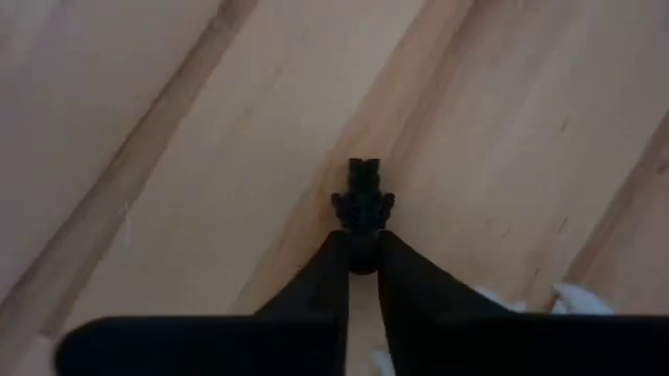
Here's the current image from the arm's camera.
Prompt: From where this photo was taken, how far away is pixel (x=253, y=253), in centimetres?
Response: 10.8 centimetres

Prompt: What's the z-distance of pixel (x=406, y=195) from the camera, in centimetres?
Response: 11.3 centimetres

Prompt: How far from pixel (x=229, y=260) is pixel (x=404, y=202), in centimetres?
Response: 6.0 centimetres

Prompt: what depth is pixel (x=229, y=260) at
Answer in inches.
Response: 4.2 inches

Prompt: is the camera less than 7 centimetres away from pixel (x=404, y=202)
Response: no

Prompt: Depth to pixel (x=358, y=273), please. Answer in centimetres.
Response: 10.7 centimetres

